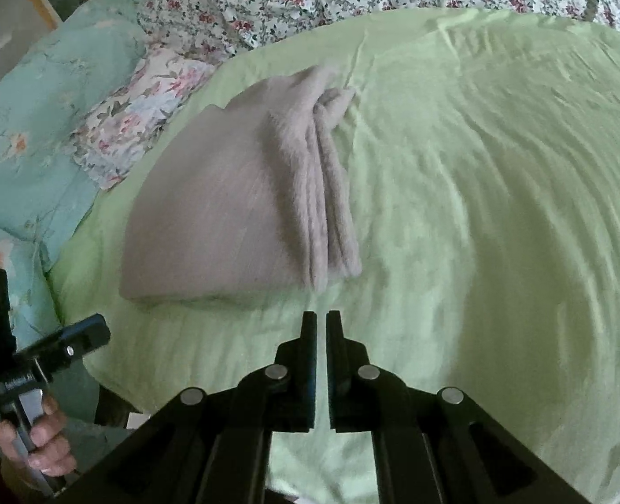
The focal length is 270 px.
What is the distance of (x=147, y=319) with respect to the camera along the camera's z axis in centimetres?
23.3

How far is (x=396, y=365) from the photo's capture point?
0.441 feet

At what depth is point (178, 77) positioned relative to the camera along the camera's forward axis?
0.513 metres

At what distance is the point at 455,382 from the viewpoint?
0.373 feet

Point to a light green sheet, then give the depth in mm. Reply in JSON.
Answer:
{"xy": [497, 188], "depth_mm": 156}

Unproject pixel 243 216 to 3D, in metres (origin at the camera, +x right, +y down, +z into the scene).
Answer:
(-0.047, -0.025, 0.184)

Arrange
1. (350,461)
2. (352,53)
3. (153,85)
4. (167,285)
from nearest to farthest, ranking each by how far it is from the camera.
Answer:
(350,461)
(167,285)
(352,53)
(153,85)

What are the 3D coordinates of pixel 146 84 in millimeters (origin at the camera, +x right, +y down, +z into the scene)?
(-411, -414, 491)

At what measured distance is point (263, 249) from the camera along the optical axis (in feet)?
0.555

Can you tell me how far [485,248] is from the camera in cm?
14.6

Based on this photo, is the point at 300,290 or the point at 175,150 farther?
the point at 175,150

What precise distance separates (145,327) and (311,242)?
7.92 inches

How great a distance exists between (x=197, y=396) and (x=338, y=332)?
0.193 feet

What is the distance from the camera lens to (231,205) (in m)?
0.191

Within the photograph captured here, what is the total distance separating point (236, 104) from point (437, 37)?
32.8 cm

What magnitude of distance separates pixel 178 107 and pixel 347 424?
711 mm

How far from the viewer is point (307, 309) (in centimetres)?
17.3

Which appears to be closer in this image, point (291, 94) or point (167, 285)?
point (167, 285)
